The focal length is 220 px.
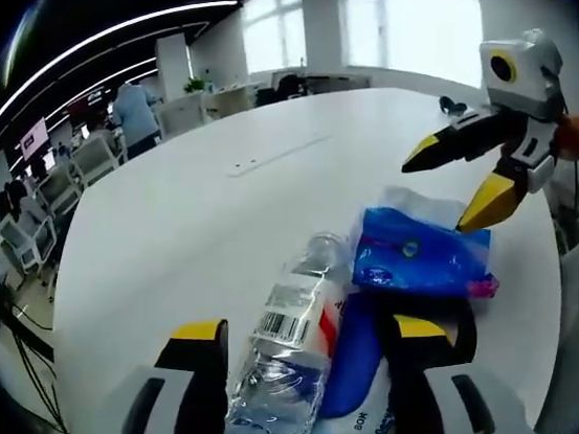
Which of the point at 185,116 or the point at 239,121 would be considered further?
the point at 185,116

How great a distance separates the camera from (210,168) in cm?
46.2

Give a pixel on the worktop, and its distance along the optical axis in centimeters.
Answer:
(207, 210), 33.3 centimeters

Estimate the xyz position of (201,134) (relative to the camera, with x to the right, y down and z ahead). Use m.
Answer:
(-0.327, -0.307, 0.735)

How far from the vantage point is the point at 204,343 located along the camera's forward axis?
78 mm

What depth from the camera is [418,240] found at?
163mm

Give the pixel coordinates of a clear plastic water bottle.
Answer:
(288, 357)

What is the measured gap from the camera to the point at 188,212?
33.7cm

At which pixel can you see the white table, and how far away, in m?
[175, 210], 0.349 m

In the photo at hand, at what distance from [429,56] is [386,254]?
2.561 meters

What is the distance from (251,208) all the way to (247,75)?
4616 mm

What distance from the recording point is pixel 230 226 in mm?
295

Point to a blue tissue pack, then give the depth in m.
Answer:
[420,254], 0.162 m

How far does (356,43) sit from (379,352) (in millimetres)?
3046

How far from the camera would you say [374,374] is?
0.411ft

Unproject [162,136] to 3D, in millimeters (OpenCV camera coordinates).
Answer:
(-1152, -737, 1677)

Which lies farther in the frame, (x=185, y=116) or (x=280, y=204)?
(x=185, y=116)

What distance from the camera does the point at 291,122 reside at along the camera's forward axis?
66.6 cm

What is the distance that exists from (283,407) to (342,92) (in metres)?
1.428

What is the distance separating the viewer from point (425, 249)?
0.161 m
